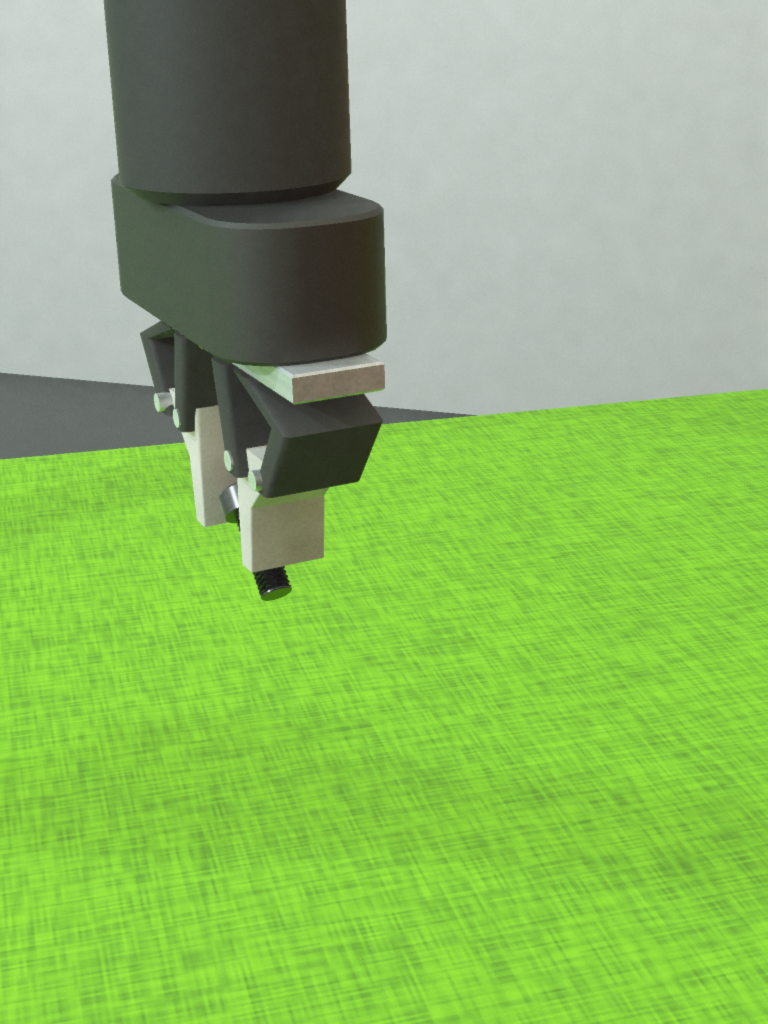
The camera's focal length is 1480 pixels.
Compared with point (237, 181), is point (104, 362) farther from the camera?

yes

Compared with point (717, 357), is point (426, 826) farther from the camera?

no

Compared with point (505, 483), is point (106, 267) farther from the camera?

yes

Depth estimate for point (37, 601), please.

approximately 700 millimeters

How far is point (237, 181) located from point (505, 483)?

approximately 557 millimeters

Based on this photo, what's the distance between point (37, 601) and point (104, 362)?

approximately 3482 millimeters

